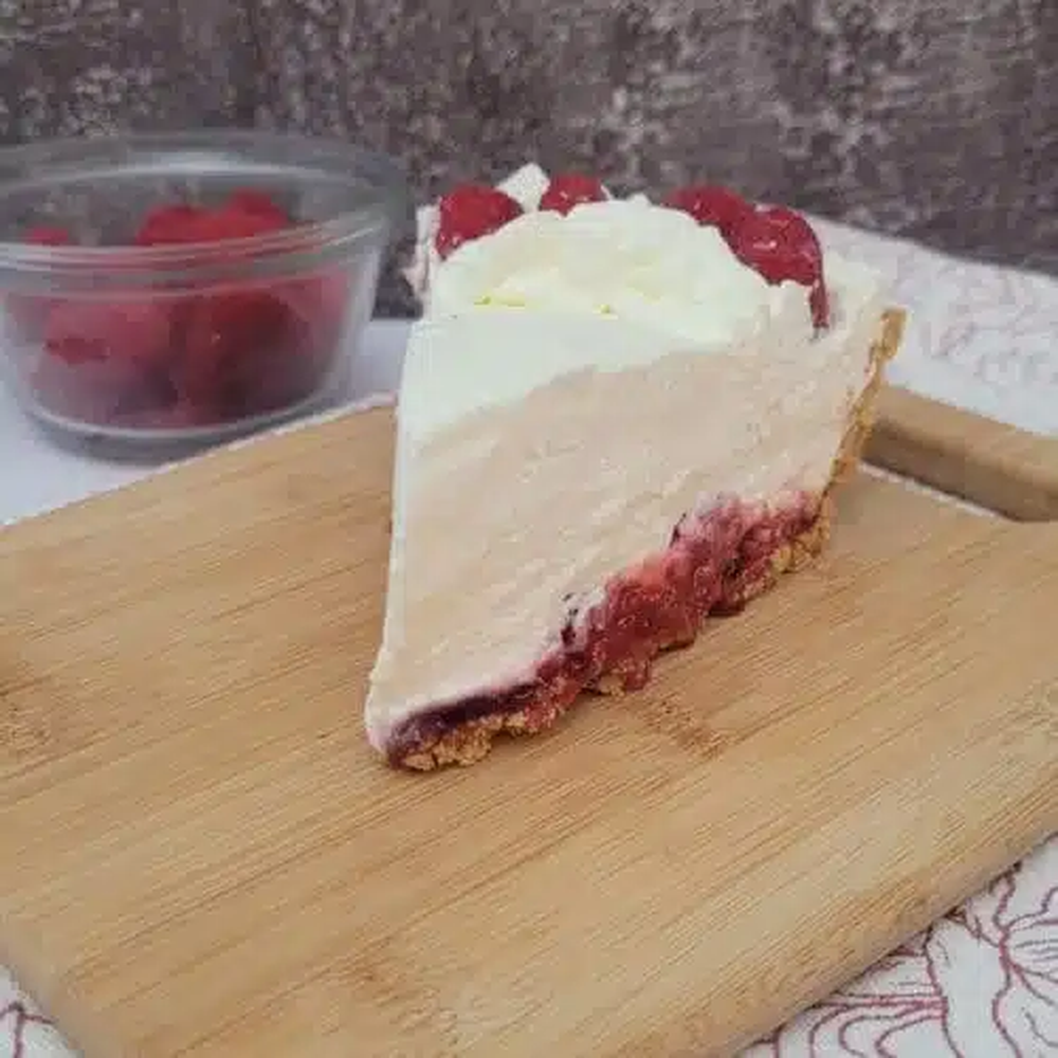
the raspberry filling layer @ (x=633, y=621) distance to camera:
39.0 centimetres
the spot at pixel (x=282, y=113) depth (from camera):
54.1 centimetres
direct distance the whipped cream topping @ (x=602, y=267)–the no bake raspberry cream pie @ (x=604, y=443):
3.6 centimetres
